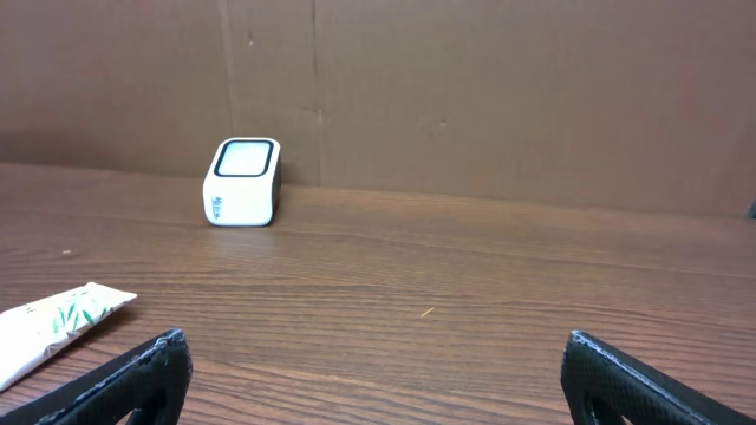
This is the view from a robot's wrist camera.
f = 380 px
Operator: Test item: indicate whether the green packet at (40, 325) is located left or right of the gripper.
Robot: Left
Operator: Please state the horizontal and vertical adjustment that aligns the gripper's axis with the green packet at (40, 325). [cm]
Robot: Left: 26.6 centimeters; down: 13.7 centimeters
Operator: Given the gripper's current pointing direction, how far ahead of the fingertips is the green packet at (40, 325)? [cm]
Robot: Roughly 16.3 centimeters
